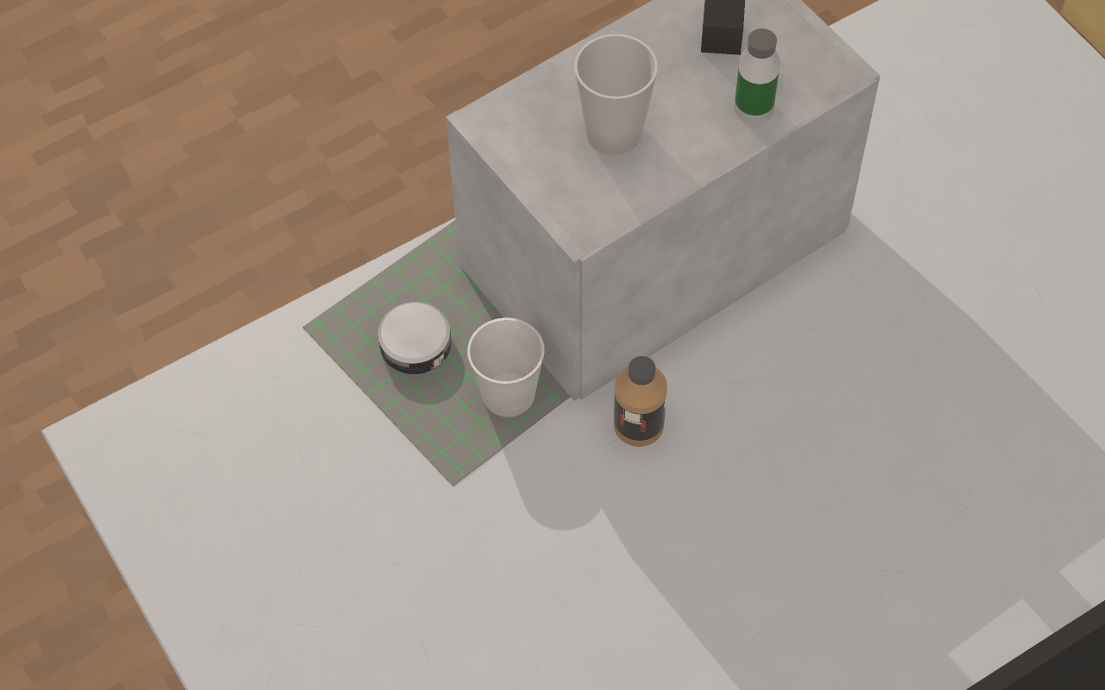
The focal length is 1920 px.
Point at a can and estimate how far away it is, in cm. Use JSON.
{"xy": [414, 338], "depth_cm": 224.8}
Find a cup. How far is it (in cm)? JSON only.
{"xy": [615, 77], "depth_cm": 205.2}
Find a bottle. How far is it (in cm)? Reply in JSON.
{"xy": [640, 403], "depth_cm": 213.2}
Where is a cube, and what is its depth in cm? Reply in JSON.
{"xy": [722, 27], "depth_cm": 209.9}
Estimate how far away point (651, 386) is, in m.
2.126
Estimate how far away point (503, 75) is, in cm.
365.0
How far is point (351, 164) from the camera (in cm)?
354.5
